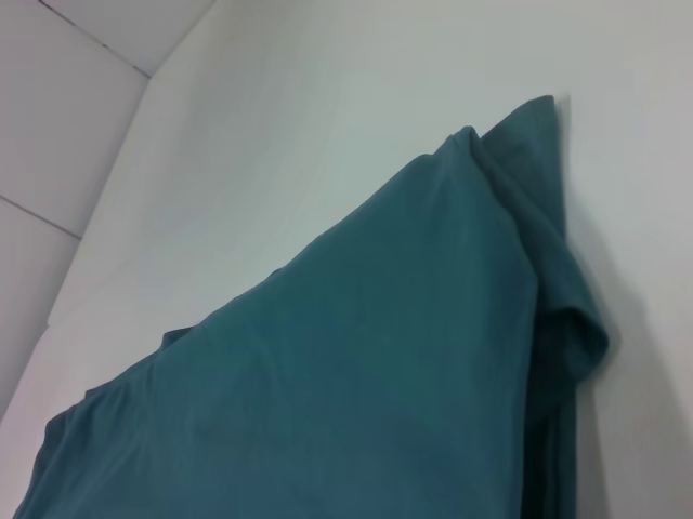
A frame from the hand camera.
- what depth is the spot @ (65, 120) at
Give it in cm.
- 118.6 centimeters
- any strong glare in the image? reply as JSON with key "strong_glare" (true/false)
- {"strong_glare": false}
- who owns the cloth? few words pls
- Can't tell from the photo
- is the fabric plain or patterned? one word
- Plain
